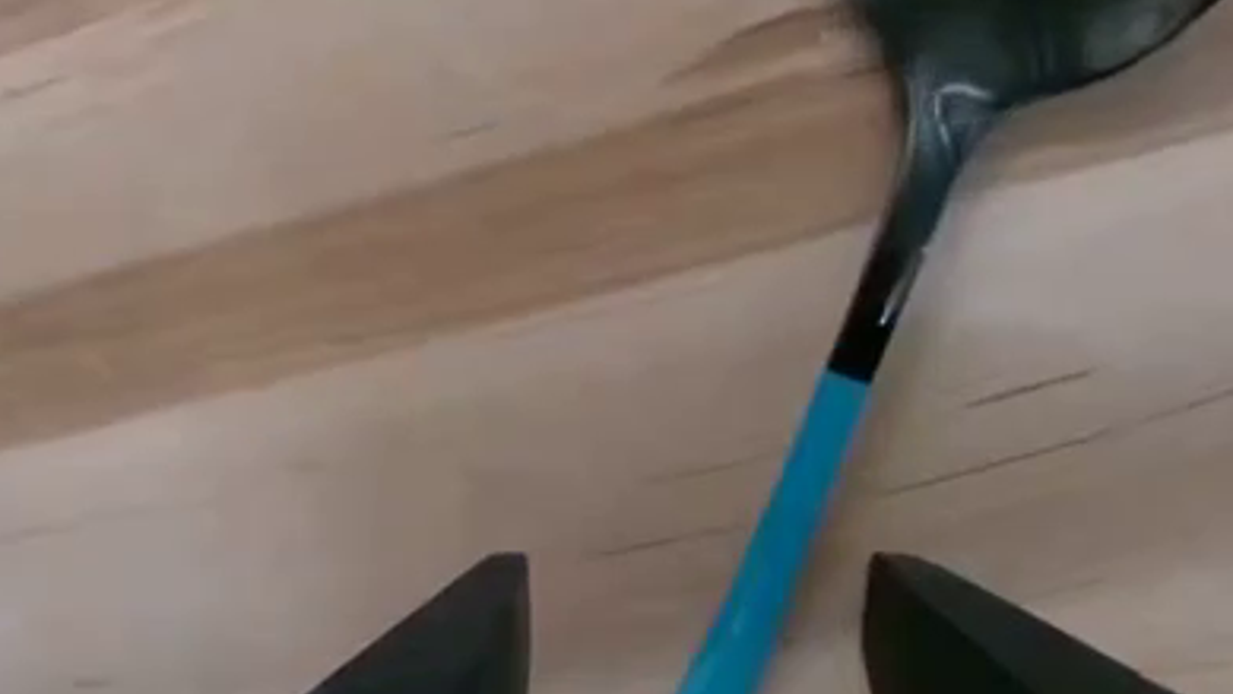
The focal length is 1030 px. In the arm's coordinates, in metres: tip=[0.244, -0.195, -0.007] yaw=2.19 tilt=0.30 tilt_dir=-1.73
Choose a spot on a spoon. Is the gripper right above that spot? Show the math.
Spoon: at (914, 255)
Where the gripper would land: (698, 581)
Error right in the image ≈ 0.020 m
Error up in the image ≈ 0.035 m
Image right, in the arm's axes = (cos(yaw), sin(yaw)) = (cos(2.19), sin(2.19)) = (-0.580, 0.814)
Image up, in the arm's axes = (-sin(yaw), cos(yaw)) = (-0.814, -0.580)
Move = error right · image right + error up · image up = 0.020 · (-0.580, 0.814) + 0.035 · (-0.814, -0.580) = (-0.040, -0.004) m
New position = tip + move = (0.244, -0.195) + (-0.040, -0.004) = (0.204, -0.199) m
Distance to move = √((-0.040)² + (-0.004)²) = 0.040 m
Lined up (within 0.02 m)? 0.040 ≥ 0.02, so no
